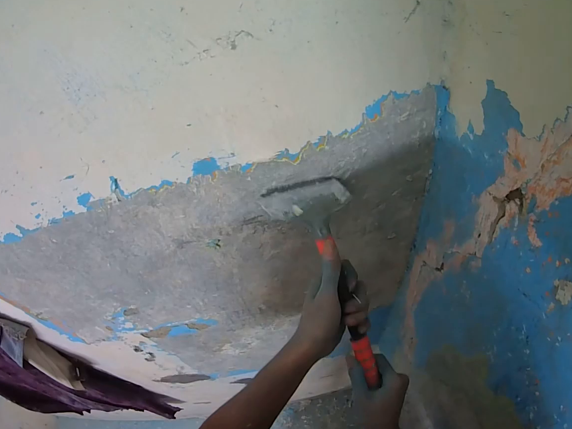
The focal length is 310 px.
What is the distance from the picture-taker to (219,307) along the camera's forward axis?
1.761 ft

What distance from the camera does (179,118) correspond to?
0.263m

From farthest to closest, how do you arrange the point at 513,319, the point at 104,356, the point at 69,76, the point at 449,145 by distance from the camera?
the point at 104,356 > the point at 449,145 > the point at 513,319 > the point at 69,76

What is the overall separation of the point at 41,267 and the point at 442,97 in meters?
0.590

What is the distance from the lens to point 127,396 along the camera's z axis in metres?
0.864

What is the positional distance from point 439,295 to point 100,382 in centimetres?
101.8

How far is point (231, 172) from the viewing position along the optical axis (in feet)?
1.061

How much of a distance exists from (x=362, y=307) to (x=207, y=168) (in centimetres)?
23.8

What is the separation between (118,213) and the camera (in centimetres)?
32.2

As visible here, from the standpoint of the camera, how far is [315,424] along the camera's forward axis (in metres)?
1.559

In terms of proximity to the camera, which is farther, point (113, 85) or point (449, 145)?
point (449, 145)

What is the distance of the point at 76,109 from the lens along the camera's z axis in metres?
0.222

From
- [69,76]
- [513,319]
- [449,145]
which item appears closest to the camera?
[69,76]

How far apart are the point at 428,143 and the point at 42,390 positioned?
1.305m

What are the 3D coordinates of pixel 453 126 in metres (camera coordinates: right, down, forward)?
(0.193, -0.102, 0.301)

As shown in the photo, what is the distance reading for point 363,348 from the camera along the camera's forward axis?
0.355 metres

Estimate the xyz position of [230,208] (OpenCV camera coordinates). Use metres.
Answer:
(-0.065, -0.008, 0.360)

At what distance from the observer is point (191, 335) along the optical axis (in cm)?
60.7

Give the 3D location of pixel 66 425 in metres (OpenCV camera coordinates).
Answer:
(-1.723, 1.702, 1.542)

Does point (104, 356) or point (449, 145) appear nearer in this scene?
point (449, 145)

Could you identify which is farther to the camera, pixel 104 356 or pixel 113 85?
pixel 104 356

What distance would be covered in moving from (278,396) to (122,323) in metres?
0.362

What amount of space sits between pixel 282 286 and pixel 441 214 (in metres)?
0.293
